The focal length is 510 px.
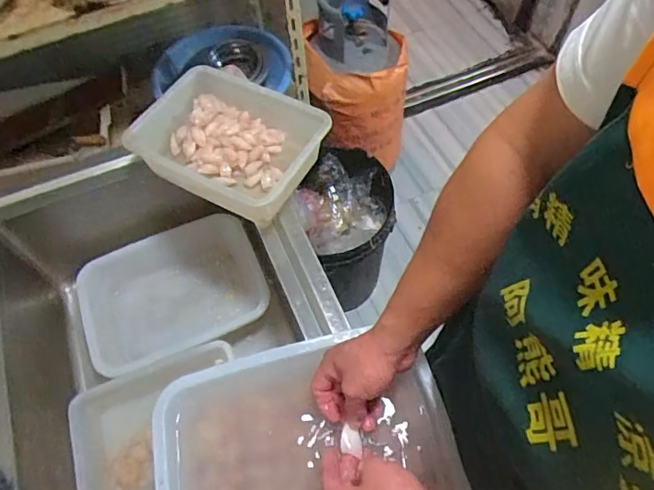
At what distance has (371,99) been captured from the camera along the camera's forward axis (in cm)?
136.7

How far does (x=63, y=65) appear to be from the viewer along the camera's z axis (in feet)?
3.744

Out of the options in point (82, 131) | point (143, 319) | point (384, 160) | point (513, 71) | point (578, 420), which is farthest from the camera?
point (513, 71)

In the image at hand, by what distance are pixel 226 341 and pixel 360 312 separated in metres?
0.725

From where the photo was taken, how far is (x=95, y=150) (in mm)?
1086

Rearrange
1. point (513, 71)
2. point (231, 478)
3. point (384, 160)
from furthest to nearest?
point (513, 71) > point (384, 160) > point (231, 478)

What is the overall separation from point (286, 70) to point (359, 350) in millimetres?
873

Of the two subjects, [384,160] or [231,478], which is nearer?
[231,478]

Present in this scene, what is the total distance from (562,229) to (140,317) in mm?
865

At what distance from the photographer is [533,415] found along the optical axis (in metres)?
0.336

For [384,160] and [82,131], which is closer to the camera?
[82,131]

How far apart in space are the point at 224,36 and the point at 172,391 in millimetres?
912

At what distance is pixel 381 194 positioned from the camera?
52.27 inches

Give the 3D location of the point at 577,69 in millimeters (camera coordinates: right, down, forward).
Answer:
(160, -112, 324)

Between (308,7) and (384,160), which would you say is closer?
(308,7)

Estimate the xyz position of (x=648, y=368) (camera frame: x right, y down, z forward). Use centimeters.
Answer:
(15.4, 5.9, 24.2)

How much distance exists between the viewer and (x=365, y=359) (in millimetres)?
543

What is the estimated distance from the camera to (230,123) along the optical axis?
2.847ft

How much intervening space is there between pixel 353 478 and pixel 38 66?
1.080 meters

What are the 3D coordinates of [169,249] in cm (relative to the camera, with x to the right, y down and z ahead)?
(-33.1, 1.0, 106.5)

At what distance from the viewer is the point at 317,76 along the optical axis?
131.1 cm

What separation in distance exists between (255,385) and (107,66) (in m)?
0.874

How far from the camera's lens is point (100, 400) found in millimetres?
854
